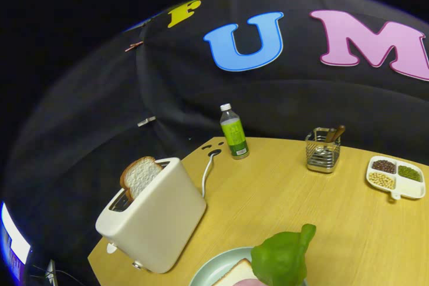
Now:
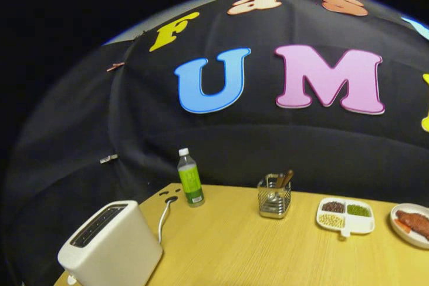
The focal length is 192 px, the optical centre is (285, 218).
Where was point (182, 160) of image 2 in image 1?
[224, 115]
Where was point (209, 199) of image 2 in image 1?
[254, 151]
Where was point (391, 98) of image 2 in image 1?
out of view
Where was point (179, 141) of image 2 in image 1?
[219, 98]
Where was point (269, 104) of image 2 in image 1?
[312, 61]
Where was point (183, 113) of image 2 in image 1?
[220, 72]
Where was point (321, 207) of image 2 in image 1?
[372, 165]
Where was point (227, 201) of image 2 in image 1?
[273, 154]
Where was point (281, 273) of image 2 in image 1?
[328, 231]
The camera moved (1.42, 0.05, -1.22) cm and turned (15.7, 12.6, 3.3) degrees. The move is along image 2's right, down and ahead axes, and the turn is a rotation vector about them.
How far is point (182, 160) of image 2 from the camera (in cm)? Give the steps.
Same point in image 1: (224, 115)
Lens distortion: too large to triangulate
Depth by eye ~ 51.3 cm
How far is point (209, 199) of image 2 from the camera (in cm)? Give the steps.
Same point in image 1: (254, 151)
Lens distortion: too large to triangulate
Depth by eye ~ 65.5 cm
